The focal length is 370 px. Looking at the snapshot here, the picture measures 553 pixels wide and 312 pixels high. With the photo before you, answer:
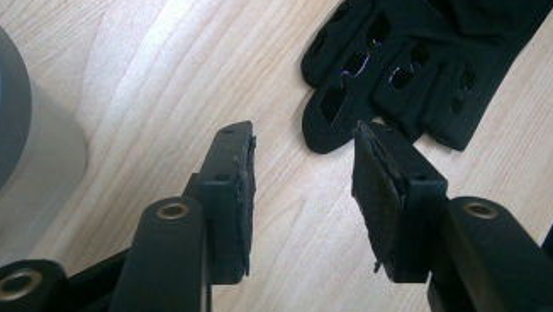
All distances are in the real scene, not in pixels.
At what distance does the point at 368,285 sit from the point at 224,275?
4.73 inches

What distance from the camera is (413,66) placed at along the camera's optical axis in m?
0.19

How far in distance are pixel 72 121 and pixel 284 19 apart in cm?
11.5

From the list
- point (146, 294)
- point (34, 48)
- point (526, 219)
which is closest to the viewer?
point (146, 294)

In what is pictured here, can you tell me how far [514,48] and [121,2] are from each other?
215mm

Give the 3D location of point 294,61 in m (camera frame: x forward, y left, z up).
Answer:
(0.194, -0.009, 0.049)

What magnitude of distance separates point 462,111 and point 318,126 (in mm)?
79

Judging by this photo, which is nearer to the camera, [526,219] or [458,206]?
[458,206]

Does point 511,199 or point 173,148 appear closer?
point 173,148

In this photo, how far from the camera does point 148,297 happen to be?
5.5cm

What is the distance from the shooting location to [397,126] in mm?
189

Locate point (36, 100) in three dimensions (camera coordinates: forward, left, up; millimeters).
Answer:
(107, 70, 16)

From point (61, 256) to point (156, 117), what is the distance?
7.5cm

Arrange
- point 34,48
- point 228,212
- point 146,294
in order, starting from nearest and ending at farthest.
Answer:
point 146,294
point 228,212
point 34,48

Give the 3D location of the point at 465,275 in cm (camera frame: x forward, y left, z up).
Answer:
(6.4, -3.3, -2.1)

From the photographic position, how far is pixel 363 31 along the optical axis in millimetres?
188

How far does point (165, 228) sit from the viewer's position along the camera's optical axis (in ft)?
0.23

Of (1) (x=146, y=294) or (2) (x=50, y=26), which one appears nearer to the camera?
(1) (x=146, y=294)

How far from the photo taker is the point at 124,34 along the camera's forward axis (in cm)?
18.2

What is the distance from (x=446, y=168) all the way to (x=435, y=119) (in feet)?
0.10

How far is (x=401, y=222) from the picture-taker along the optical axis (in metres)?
0.08

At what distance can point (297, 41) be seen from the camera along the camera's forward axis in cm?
19.6

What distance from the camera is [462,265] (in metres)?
0.07
